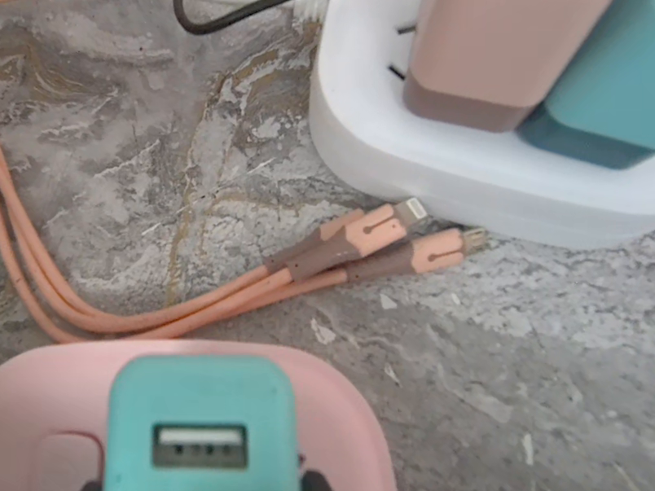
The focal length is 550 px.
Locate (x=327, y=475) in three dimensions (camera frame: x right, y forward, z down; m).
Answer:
(-0.002, 0.121, 0.044)

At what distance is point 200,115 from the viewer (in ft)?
0.553

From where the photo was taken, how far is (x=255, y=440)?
72mm

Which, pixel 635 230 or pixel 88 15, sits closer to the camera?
pixel 635 230

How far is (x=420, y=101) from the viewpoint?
130mm

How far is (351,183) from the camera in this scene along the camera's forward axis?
0.163 meters

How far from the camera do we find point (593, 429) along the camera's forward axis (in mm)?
159

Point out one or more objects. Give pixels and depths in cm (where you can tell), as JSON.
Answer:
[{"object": "pink socket", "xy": [348, 395]}, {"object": "teal plug", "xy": [197, 395], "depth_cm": 7.2}, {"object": "white socket", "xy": [519, 201], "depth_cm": 14.7}]

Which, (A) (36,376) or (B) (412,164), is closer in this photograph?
(A) (36,376)

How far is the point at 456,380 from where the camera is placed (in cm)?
15.8

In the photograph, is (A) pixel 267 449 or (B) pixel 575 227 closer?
(A) pixel 267 449

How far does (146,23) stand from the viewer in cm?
17.5

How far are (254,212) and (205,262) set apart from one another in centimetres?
2.0

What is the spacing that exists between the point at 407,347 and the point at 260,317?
1.55 inches

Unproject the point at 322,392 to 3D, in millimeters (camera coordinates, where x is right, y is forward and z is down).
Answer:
(-3, 125, 30)

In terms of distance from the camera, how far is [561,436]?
0.158 meters

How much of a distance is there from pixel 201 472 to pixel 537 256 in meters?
0.125

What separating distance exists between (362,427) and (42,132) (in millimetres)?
125
